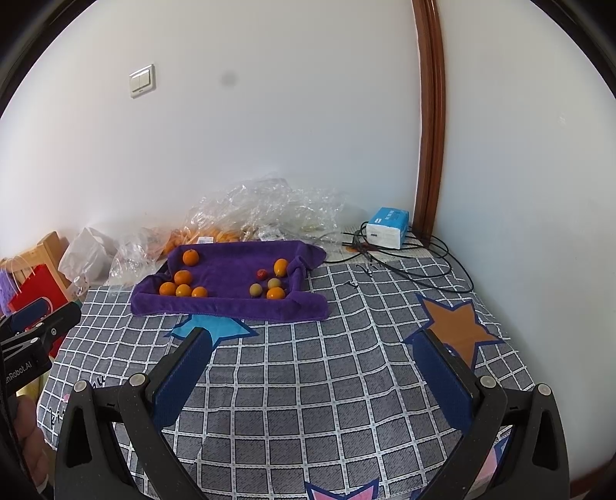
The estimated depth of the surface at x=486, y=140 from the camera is 0.360 m.
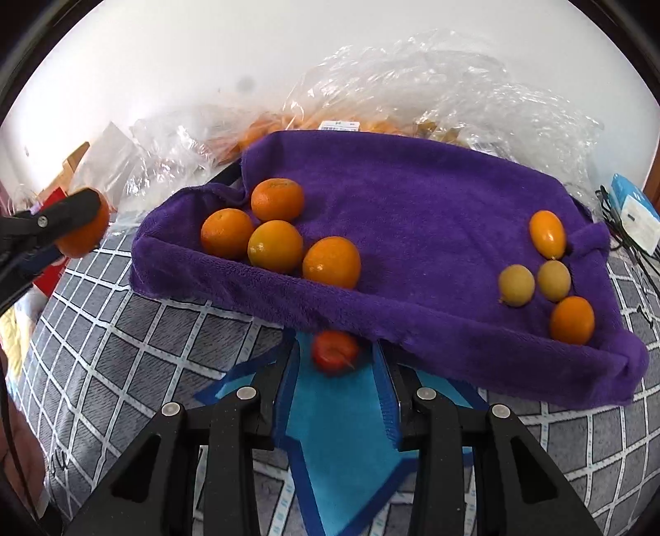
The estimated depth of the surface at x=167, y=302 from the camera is 0.156 m.
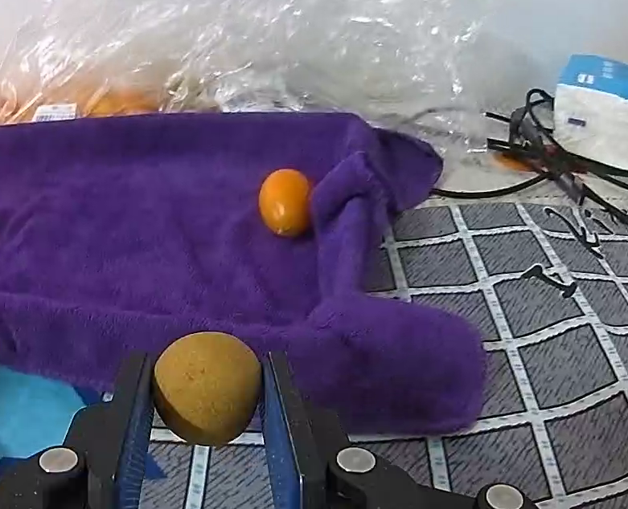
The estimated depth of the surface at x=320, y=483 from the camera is 0.076 m.
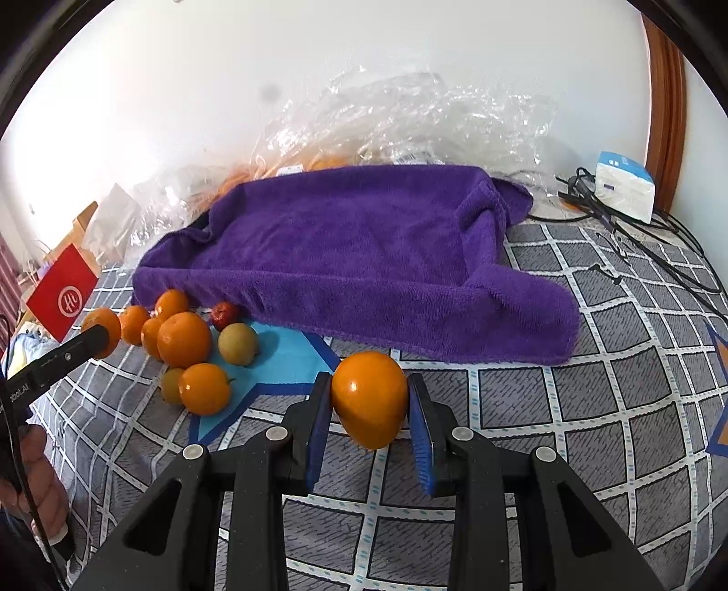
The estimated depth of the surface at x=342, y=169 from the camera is 0.304 m.
